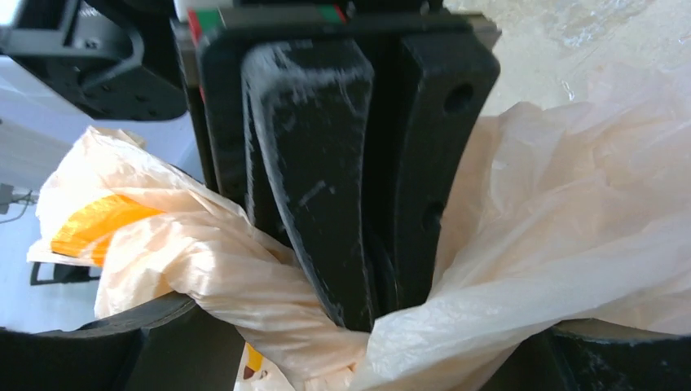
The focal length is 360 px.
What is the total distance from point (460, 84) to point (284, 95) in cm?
3.8

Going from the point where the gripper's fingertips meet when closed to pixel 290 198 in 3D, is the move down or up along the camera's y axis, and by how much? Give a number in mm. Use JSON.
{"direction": "up", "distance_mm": 27}

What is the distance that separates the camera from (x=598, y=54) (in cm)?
23.6

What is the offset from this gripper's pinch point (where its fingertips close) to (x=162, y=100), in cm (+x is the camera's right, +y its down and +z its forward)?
(-8.7, -7.3, 1.7)

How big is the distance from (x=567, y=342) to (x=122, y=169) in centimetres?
13.0

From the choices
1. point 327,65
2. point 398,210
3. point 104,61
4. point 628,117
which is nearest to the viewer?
point 327,65

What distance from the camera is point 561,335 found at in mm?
69

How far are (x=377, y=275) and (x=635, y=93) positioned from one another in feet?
0.721

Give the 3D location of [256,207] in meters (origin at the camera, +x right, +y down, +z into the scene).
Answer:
(-0.026, 0.002, 0.097)

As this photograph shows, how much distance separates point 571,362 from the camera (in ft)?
0.193

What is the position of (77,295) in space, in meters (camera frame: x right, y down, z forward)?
(-1.868, 0.646, 2.380)

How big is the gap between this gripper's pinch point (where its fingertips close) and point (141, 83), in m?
0.119

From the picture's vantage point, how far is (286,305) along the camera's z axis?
0.093 m

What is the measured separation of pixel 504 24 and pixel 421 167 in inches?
10.79

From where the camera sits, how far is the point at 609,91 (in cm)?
22.3

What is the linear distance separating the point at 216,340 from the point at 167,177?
0.053m

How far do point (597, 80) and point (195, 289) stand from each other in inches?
10.56

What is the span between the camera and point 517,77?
27.5cm

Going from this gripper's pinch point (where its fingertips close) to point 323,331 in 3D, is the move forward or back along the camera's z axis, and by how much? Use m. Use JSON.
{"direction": "back", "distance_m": 0.055}

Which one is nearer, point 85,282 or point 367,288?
point 367,288

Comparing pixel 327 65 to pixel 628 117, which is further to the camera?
pixel 628 117

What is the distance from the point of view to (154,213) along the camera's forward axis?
0.107m

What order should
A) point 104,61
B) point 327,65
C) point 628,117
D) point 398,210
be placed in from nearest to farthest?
point 327,65 → point 398,210 → point 104,61 → point 628,117

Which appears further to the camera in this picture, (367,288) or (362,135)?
(367,288)

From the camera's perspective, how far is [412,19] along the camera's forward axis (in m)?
0.072

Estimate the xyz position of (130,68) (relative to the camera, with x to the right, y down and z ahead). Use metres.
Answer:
(-0.091, -0.055, 0.144)

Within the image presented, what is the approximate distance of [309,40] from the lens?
64 millimetres
